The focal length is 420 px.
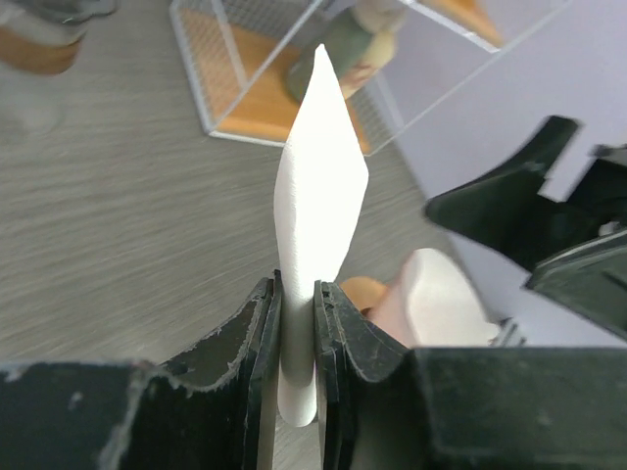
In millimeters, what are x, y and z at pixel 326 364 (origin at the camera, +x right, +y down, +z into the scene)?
(3, 26, 84)

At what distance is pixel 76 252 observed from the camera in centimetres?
34.4

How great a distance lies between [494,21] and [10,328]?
2.447ft

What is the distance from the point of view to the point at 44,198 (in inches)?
13.60

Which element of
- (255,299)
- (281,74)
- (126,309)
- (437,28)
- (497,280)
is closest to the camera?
(255,299)

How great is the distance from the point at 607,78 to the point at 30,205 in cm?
73.0

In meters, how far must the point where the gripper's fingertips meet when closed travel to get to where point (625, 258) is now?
0.155

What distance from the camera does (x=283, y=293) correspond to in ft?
0.427

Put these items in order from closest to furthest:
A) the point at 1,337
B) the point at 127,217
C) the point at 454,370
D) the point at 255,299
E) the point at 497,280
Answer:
the point at 454,370 → the point at 255,299 → the point at 1,337 → the point at 127,217 → the point at 497,280

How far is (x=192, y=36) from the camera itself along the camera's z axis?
0.534m

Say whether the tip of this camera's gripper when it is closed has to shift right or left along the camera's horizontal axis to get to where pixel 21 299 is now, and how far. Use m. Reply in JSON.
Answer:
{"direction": "left", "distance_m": 0.210}

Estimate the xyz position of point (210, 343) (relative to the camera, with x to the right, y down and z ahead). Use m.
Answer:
(-0.022, 0.023, 0.088)

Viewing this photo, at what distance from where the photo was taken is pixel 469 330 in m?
0.326

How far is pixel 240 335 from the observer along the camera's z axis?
0.092 meters

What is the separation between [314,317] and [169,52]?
0.492 metres

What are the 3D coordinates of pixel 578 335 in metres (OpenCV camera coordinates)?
(0.459, 0.174, 0.733)

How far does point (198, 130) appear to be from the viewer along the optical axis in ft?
1.604

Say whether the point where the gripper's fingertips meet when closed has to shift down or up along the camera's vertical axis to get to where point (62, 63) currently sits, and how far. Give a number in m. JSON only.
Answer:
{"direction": "up", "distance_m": 0.146}

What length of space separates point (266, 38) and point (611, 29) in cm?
48.8

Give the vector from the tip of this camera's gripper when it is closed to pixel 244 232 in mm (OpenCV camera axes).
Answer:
(-72, -21, 320)

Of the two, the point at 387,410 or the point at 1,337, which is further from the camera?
the point at 1,337

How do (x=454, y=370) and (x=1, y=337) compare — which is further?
(x=1, y=337)

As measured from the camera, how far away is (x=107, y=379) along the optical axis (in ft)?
0.106

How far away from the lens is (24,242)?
0.322 m

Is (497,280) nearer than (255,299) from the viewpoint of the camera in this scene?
No

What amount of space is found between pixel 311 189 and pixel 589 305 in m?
0.155

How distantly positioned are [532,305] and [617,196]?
1.867ft
